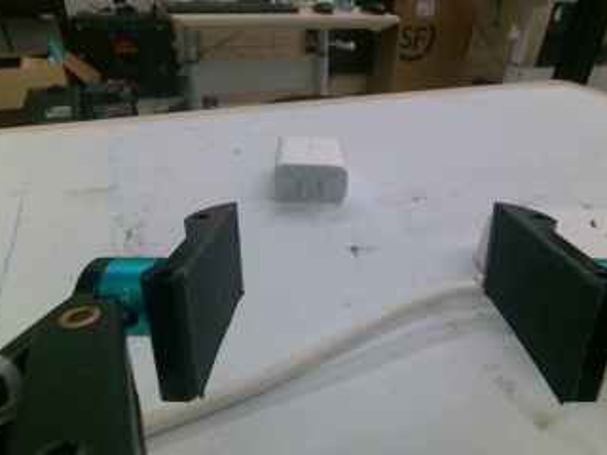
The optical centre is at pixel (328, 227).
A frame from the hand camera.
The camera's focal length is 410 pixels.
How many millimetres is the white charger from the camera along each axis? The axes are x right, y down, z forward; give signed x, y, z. (-11, -40, 257)
